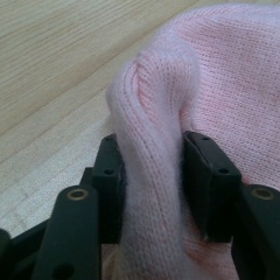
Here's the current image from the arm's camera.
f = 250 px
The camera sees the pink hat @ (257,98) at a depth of 10.6 centimeters.
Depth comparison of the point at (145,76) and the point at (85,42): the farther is the point at (85,42).
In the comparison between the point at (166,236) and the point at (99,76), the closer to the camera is the point at (166,236).
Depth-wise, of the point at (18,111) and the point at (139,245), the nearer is the point at (139,245).
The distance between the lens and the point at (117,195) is 7.5 centimeters.
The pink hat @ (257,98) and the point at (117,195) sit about 7.1 centimeters from each other.
